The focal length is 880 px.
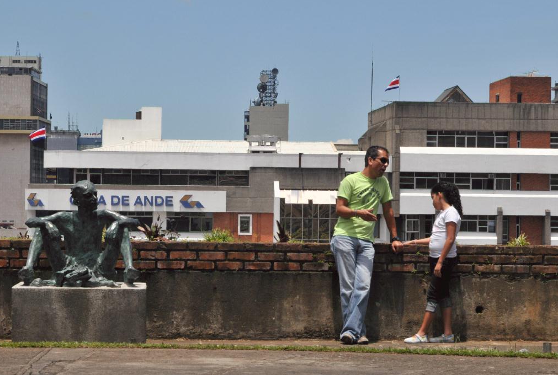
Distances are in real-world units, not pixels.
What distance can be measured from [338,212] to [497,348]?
6.53 ft

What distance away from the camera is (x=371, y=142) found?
7430cm

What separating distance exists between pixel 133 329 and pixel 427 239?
10.3 ft

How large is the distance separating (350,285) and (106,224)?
7.76ft

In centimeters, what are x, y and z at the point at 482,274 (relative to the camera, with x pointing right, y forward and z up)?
(205, 895, -88)

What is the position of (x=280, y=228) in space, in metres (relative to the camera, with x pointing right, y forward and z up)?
(0.02, 9.55, -0.44)

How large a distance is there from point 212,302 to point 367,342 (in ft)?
5.28

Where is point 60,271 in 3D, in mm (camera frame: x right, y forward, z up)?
(-1986, 7998, -765)

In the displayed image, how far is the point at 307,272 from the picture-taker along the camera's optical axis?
352 inches

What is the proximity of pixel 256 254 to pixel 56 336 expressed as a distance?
2.14 metres

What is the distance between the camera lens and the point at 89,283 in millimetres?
7938

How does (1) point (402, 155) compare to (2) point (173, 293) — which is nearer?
(2) point (173, 293)

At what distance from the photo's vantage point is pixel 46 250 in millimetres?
8145

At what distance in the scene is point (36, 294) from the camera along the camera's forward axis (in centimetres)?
787

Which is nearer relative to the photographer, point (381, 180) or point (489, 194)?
point (381, 180)

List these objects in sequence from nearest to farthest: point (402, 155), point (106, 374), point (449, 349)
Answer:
point (106, 374), point (449, 349), point (402, 155)

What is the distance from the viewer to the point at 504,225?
223ft

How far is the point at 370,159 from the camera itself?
849 cm

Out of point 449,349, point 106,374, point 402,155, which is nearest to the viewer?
point 106,374

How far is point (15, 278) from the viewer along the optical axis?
8.77 m

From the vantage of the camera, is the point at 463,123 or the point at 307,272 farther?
the point at 463,123

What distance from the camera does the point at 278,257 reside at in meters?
8.88

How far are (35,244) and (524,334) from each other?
193 inches
